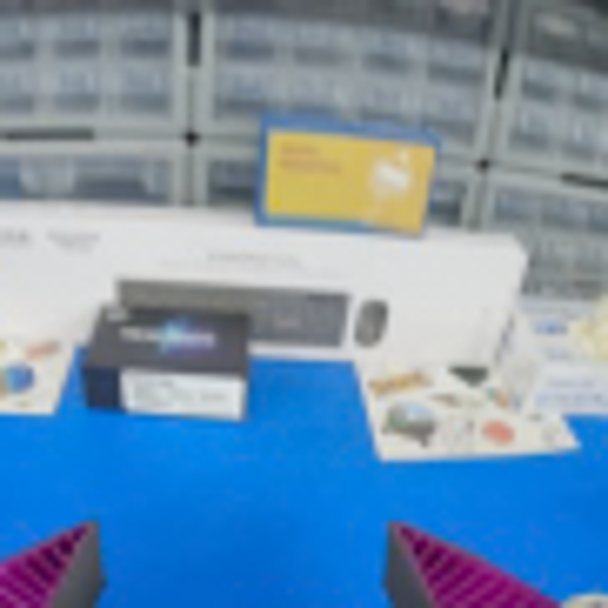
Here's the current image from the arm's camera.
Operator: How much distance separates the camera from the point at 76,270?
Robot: 526 mm
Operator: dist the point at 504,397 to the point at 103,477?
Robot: 392 mm
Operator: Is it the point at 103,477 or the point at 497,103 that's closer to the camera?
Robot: the point at 103,477
